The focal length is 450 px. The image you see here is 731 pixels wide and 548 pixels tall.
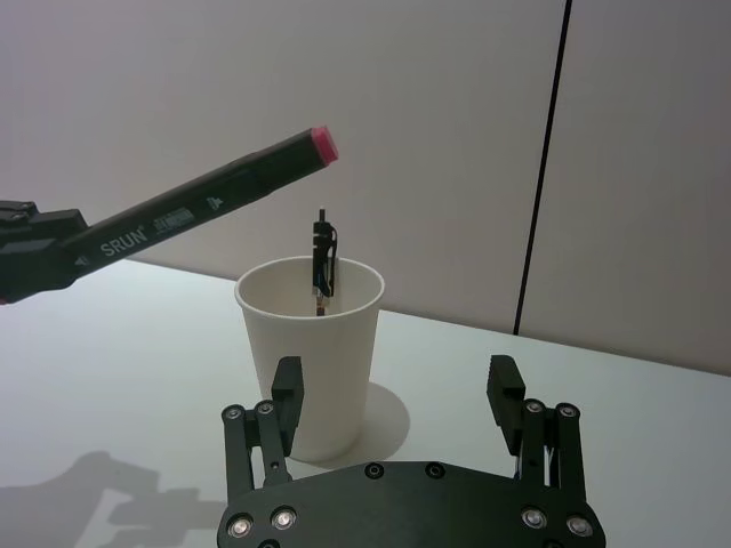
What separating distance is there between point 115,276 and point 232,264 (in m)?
0.147

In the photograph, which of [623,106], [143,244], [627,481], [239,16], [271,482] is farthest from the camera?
[239,16]

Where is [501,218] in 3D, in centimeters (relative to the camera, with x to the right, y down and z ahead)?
(12.0, -5.0, 40.2)

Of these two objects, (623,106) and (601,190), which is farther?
(601,190)

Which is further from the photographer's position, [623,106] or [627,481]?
[623,106]

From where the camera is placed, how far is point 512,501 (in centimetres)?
11.2

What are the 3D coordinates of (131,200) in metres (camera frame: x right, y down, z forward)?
(-0.294, -0.092, 0.556)

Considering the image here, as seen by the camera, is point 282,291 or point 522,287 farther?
point 522,287

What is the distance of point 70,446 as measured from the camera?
29.5cm

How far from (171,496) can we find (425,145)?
329 millimetres

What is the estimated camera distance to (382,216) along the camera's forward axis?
17.47 inches

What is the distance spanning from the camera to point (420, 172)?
413mm

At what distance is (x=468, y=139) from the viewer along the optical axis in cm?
38.7

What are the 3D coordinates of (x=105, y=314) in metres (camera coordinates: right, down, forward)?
(-0.270, 0.041, 0.459)

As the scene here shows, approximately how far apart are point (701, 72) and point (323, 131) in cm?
31.1

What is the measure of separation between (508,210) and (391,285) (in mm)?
142

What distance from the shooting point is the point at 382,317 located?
46.5 cm

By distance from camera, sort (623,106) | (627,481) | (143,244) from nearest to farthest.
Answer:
(143,244) < (627,481) < (623,106)

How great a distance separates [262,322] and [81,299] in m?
0.357

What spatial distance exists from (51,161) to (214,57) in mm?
301

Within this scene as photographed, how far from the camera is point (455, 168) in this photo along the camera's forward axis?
40.0 cm

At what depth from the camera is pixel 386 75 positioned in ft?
1.280

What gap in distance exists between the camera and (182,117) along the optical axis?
48.2cm
